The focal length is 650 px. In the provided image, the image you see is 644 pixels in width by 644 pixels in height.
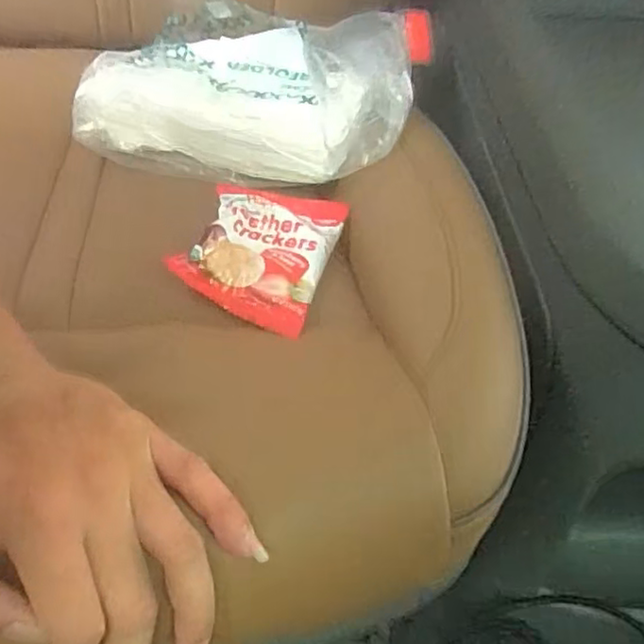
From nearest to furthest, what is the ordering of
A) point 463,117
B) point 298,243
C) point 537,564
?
1. point 298,243
2. point 463,117
3. point 537,564

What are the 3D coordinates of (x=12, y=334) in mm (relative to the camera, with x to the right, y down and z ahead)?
(-142, 6, 283)

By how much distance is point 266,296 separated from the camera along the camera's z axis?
13.13 inches

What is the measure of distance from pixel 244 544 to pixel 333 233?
7.30 inches

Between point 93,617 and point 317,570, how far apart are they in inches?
3.83

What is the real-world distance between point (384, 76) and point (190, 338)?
0.204 meters

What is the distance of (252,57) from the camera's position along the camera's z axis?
44.5 centimetres

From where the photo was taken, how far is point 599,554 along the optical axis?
0.571 metres

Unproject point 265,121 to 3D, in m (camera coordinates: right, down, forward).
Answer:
(-0.039, -0.130, 0.416)

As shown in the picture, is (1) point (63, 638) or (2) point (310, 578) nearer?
(1) point (63, 638)

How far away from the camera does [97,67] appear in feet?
1.438

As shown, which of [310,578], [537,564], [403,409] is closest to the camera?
[310,578]

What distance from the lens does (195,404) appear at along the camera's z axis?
0.308m

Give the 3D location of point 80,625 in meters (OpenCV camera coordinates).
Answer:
(-0.089, 0.110, 0.232)

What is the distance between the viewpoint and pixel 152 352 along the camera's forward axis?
31.8 cm

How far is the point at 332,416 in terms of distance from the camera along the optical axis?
0.317 metres

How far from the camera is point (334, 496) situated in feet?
0.989

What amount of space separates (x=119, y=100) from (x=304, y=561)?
314mm

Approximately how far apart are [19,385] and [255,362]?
11.2 centimetres

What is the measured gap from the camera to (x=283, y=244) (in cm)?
35.6

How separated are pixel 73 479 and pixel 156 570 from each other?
5.2 centimetres

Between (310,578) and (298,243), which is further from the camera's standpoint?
(298,243)
